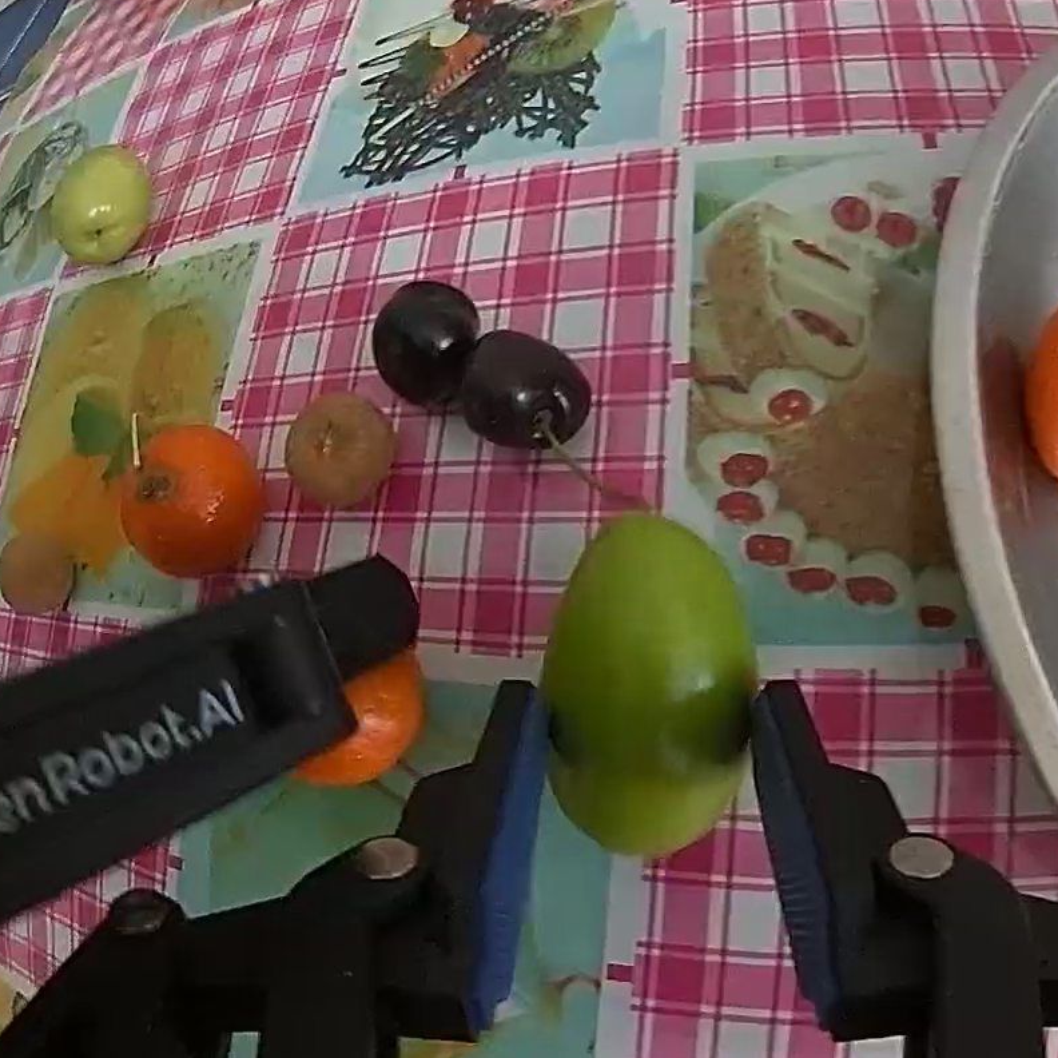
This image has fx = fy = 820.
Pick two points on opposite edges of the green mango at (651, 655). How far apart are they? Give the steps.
Real size ≈ 5.2 cm
Opposite edges: (626, 852), (669, 520)
Size in the image = √((669 - 626)² + (852 - 520)²) = 335 px
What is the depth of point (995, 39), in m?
0.182
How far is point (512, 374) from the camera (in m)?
0.161
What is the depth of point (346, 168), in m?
0.225
